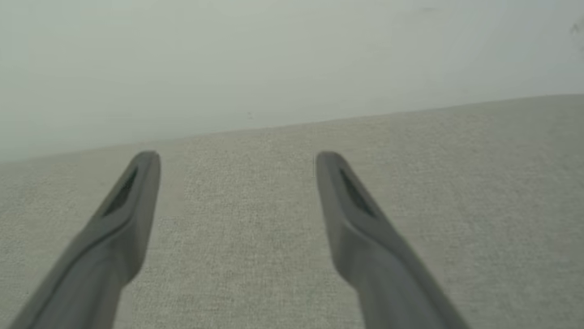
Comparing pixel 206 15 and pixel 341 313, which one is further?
pixel 206 15

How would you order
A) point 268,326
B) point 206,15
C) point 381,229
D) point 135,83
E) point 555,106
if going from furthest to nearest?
point 135,83 → point 206,15 → point 555,106 → point 268,326 → point 381,229

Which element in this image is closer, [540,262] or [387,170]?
[540,262]

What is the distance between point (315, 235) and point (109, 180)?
0.24 m

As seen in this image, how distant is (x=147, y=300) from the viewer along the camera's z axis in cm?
26.8

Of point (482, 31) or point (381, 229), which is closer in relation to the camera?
point (381, 229)

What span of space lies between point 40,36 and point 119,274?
0.64 metres

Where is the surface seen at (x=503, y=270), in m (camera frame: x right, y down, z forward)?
(0.129, 0.065, 0.266)

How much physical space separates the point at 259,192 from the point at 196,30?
31.8 centimetres

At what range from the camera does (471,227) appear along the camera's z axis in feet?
0.97

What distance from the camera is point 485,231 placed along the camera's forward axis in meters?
0.29

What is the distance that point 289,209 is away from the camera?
32.9 cm

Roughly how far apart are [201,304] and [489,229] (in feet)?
0.67

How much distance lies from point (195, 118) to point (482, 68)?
431 mm

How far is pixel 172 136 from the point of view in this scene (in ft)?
2.15

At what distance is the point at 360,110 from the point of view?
62.3 centimetres

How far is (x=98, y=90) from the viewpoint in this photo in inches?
23.99

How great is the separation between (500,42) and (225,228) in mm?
469

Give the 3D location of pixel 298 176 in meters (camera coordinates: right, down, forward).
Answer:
(0.005, 0.011, 0.366)

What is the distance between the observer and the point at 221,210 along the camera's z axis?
33.7 cm

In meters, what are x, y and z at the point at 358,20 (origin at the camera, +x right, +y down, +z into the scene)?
(0.090, -0.198, 0.549)

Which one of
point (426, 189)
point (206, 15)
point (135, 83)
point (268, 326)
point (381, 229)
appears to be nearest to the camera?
point (381, 229)

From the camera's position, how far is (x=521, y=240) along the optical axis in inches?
11.19
